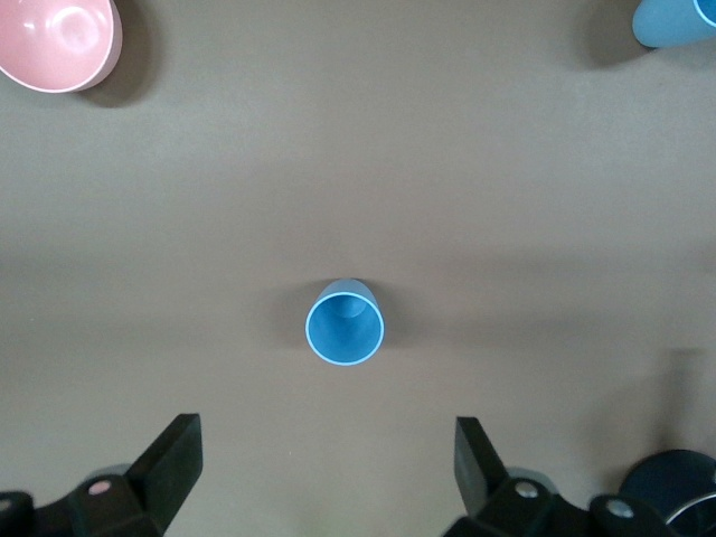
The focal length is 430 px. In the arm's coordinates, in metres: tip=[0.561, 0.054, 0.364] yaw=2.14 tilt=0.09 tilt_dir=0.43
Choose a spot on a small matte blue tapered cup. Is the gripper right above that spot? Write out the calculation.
Small matte blue tapered cup: pixel (344, 321)
Spot straight below the gripper: (352, 258)
Error right in the picture: about -0.011 m
Error up in the picture: about -0.076 m
Picture right, in the arm's axes = (cos(yaw), sin(yaw)) = (cos(2.14), sin(2.14)) = (-0.539, 0.842)
Picture up, in the arm's axes = (-sin(yaw), cos(yaw)) = (-0.842, -0.539)
Move = error right * picture right + error up * picture up = -0.011 * (-0.539, 0.842) + (-0.076) * (-0.842, -0.539) = (0.070, 0.032) m
Goal = tip + move = (0.561, 0.054) + (0.070, 0.032) = (0.631, 0.086) m
Length of the move = sqrt(0.070^2 + 0.032^2) = 0.077 m
Lined up (within 0.02 m)? 0.077 >= 0.02, so no
